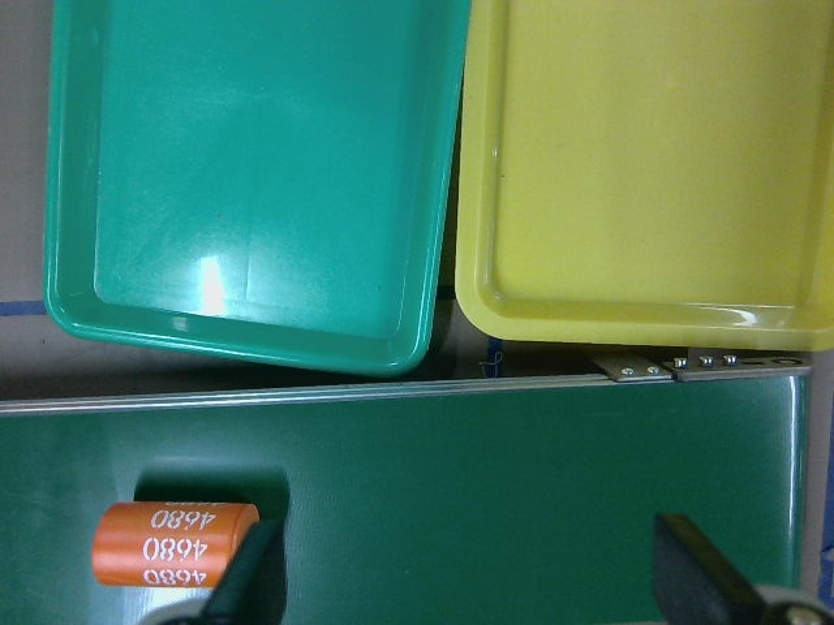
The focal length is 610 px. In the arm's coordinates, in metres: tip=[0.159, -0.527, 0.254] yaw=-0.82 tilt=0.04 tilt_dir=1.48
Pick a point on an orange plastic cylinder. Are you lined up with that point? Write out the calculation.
Orange plastic cylinder: pixel (149, 543)
Spot straight below the gripper: (449, 384)
Error right in the picture ≈ -0.167 m
Error up in the picture ≈ -0.078 m
Picture right, in the arm's axes = (cos(yaw), sin(yaw)) = (cos(-0.82), sin(-0.82)) = (0.682, -0.731)
Picture up, in the arm's axes = (-sin(yaw), cos(yaw)) = (0.731, 0.682)
Move = error right · picture right + error up · picture up = -0.167 · (0.682, -0.731) + (-0.078) · (0.731, 0.682) = (-0.171, 0.069) m
New position = tip + move = (0.159, -0.527) + (-0.171, 0.069) = (-0.012, -0.458) m
Length of the move = √((-0.171)² + 0.069²) = 0.184 m
Lined up (within 0.02 m)? 0.184 ≥ 0.02, so no
